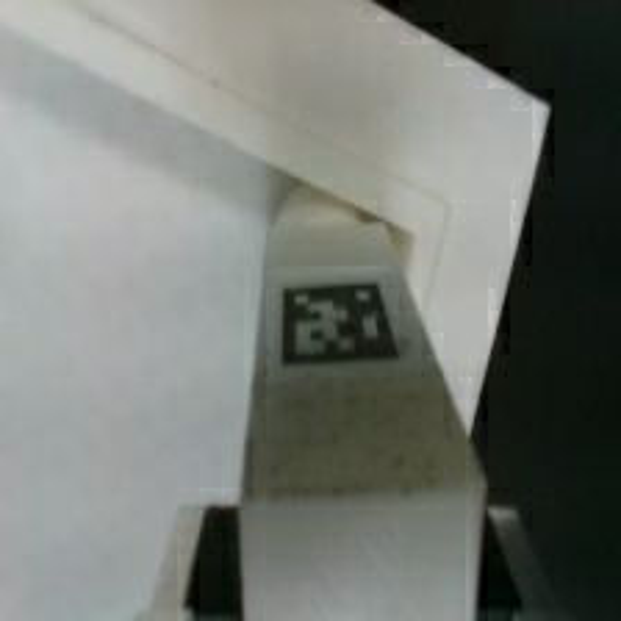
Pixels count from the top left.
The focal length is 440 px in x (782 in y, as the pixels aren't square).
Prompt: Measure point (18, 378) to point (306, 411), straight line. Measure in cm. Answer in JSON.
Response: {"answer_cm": 12.0}

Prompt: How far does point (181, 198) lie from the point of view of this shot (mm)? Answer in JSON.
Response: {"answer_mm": 134}

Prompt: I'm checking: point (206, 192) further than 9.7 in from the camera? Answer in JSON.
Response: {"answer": false}

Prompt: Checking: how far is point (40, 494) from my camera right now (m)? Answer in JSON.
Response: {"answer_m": 0.151}

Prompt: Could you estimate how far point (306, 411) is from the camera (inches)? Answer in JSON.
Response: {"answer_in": 2.7}

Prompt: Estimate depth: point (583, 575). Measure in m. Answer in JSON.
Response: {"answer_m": 0.178}

